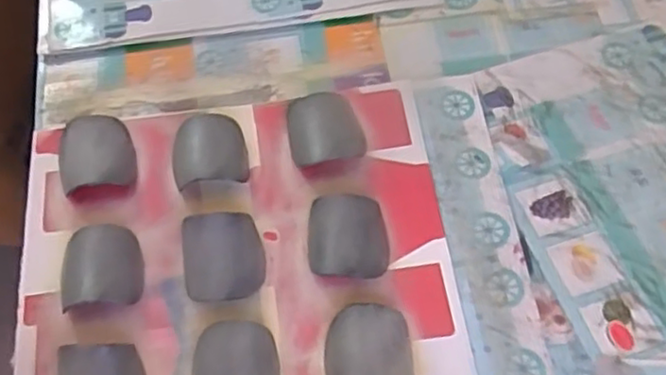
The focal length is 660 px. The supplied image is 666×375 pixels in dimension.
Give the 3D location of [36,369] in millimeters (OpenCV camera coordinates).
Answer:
(-304, 187, 667)

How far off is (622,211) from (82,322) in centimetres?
60.5

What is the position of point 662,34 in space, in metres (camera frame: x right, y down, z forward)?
(0.432, -0.201, 0.896)

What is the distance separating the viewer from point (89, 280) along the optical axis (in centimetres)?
65.5

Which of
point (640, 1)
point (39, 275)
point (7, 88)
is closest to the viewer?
point (39, 275)

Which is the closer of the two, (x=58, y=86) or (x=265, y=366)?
(x=265, y=366)

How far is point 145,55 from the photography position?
0.857 m

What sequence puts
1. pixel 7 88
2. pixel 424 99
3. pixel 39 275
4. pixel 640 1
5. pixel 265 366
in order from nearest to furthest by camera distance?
pixel 265 366 < pixel 39 275 < pixel 424 99 < pixel 640 1 < pixel 7 88

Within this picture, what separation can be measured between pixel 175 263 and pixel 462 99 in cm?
39.2

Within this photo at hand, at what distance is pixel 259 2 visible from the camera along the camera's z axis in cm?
89.9

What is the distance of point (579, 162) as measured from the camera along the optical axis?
2.616 feet

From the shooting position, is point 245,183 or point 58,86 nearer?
point 245,183

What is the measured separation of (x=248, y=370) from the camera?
618mm

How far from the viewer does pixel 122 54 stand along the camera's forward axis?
2.812ft

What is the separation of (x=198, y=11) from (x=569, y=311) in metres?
0.592

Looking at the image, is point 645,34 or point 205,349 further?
point 645,34

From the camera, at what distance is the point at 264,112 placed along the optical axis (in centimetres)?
81.9

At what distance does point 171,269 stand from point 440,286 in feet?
0.959

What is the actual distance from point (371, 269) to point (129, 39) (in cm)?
45.6

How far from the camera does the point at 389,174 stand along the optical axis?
773mm

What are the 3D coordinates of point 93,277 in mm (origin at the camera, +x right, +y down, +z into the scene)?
(-242, 90, 658)

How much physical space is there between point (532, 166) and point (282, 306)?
0.333 m

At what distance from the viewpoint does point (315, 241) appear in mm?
682
